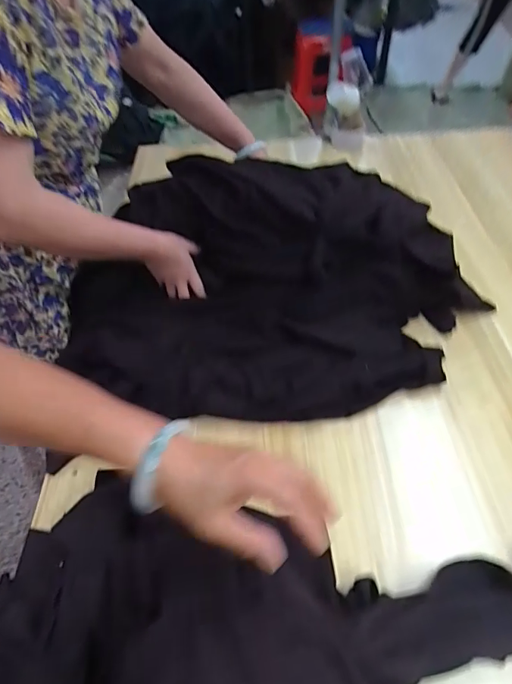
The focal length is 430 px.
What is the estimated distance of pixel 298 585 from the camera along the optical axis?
38.9 cm

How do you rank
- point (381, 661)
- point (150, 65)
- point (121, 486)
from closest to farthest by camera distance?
point (381, 661) < point (121, 486) < point (150, 65)

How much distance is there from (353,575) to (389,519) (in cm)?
8.5

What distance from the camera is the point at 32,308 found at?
690 millimetres

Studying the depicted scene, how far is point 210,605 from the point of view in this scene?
0.339m

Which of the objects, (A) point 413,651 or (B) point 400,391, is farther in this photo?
(B) point 400,391

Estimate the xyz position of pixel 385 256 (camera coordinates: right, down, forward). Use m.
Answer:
(0.187, -0.124, 0.625)

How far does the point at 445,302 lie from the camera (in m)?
0.728

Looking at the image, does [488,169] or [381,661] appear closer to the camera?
[381,661]

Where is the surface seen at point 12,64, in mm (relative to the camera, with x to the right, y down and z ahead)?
(-245, -278, 434)

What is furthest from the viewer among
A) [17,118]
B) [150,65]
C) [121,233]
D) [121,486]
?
[150,65]

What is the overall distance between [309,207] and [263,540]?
1.433 ft

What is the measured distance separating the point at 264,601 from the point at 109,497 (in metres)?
0.233

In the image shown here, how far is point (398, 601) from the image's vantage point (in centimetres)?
44.1

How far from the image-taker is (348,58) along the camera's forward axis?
888 millimetres

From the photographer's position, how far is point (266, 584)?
0.364 meters

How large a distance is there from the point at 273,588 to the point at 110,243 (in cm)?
43.7

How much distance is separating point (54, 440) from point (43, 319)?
1.444 ft

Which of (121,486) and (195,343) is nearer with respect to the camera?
(121,486)

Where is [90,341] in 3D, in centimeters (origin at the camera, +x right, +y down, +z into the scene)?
(-24.7, -0.1, 64.3)

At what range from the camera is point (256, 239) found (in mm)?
659

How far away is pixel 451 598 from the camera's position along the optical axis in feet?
1.421

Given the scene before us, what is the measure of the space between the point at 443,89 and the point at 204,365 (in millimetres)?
2169
